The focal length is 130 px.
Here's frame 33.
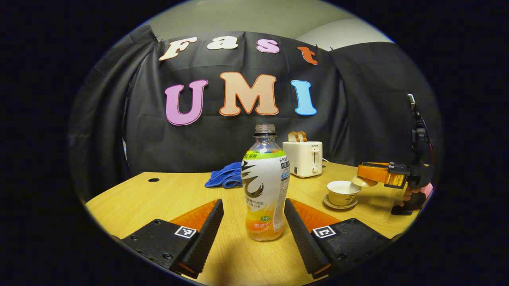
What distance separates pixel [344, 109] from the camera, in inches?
The distance between the lens and pixel [344, 109] is 34.5 inches.

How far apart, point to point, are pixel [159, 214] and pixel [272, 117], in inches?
The real-world distance between pixel [159, 214] and pixel [272, 117] is approximately 32.4 inches.

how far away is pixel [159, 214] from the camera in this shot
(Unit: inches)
The z-distance from the camera to pixel [159, 214] is 8.4 inches.

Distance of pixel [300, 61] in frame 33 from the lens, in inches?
Measured from the camera, pixel [300, 61] in frame 33 is 32.8 inches away.

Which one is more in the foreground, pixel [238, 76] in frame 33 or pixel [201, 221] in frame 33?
Looking at pixel [238, 76] in frame 33 and pixel [201, 221] in frame 33, what sits nearer the lens is pixel [201, 221] in frame 33.

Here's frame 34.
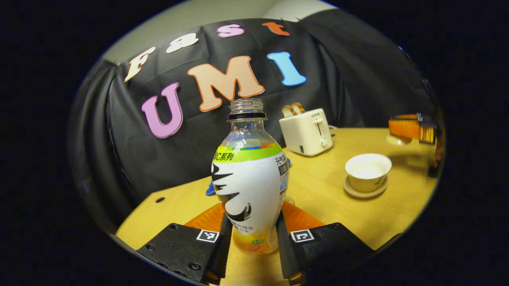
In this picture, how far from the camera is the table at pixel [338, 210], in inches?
The distance from the camera to the table at pixel [338, 210] comes out to 6.4 inches.

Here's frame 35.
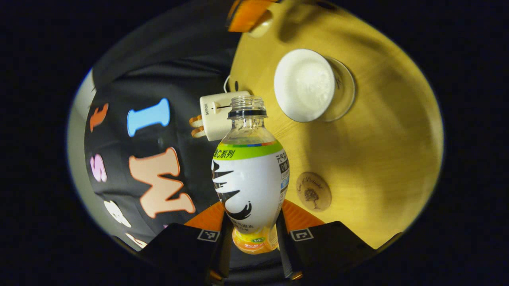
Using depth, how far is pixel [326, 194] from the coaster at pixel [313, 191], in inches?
Going straight from pixel [326, 194] to the coaster at pixel [313, 191] covers 1.6 inches.

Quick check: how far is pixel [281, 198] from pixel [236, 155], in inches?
Straight-line distance, pixel [281, 198] to pixel [236, 155]: 2.0 inches.

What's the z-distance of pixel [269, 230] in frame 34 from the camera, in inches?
The camera sees pixel [269, 230] in frame 34 at a depth of 3.5 inches.

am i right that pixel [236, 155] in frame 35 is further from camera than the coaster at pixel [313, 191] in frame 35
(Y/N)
N

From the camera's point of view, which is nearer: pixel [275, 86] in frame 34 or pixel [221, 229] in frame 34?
Comparing how far pixel [275, 86] in frame 34 and pixel [221, 229] in frame 34 are from the camera, the nearer is pixel [221, 229] in frame 34.

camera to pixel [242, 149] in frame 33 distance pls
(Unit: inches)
In camera coordinates, pixel [242, 149] in frame 33 has a depth of 31.2 inches.

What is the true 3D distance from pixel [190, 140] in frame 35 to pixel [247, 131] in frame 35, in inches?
The real-world distance between pixel [190, 140] in frame 35 and pixel [247, 131] in frame 35 is approximately 25.4 inches.

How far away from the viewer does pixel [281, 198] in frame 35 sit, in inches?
The depth of pixel [281, 198] in frame 35 is 3.5 inches.

